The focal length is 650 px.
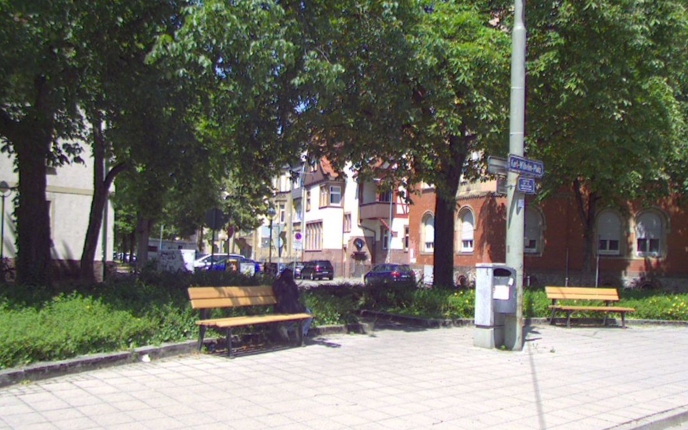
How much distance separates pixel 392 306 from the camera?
1523 centimetres

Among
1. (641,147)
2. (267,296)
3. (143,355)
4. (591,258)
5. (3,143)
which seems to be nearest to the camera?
(143,355)

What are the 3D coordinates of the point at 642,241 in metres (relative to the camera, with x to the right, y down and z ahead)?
(16.03, 1.45, 36.55)

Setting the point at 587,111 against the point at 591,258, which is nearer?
the point at 587,111

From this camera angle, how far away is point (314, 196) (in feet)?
209

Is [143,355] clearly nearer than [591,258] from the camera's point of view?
Yes

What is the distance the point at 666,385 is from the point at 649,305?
8953mm

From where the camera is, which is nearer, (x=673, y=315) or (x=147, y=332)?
(x=147, y=332)

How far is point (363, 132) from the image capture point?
12.3 metres

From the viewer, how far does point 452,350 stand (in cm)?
977

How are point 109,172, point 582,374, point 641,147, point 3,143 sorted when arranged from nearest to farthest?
point 582,374
point 3,143
point 641,147
point 109,172

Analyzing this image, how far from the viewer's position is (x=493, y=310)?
10543 millimetres

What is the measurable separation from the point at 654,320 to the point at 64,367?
14036mm

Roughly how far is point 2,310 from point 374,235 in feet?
169

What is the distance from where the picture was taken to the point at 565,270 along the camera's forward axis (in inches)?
1424

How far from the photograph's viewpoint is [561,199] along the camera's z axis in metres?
36.5

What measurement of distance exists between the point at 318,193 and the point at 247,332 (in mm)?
53570

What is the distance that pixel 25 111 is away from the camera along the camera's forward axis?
37.5ft

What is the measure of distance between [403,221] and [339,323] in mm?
44865

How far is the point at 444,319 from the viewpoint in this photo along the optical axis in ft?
43.2

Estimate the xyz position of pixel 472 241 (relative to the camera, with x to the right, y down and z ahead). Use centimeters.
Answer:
(738, 152, 3827)

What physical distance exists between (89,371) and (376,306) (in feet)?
32.3

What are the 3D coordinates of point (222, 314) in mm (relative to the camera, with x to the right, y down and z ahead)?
(-1807, 1422, 9405)
